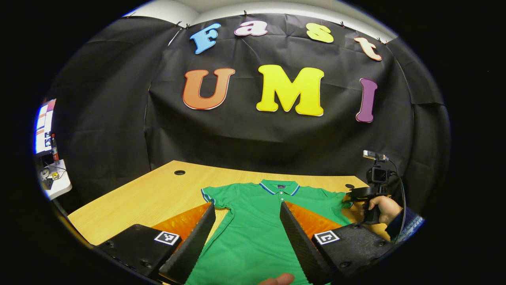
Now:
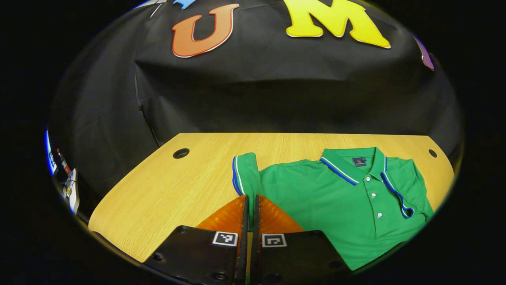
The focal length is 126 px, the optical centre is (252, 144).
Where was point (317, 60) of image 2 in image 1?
[268, 131]
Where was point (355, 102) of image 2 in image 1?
[287, 155]
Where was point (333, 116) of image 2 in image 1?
[272, 162]
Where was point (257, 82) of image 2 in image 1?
[233, 139]
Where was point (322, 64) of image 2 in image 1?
[270, 133]
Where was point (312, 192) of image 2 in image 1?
[245, 192]
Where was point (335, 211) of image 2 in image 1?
[253, 199]
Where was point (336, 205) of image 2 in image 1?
[254, 197]
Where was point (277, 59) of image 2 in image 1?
[246, 128]
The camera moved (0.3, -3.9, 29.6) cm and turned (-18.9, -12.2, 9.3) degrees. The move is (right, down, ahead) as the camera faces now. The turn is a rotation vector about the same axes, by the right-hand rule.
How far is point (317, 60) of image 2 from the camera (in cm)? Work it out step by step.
Match in image 1: (268, 131)
Lens distortion: too large to triangulate
Depth ≈ 21.7 cm
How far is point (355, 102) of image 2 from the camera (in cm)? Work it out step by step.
Match in image 1: (287, 155)
Lens distortion: too large to triangulate
Depth ≈ 24.8 cm
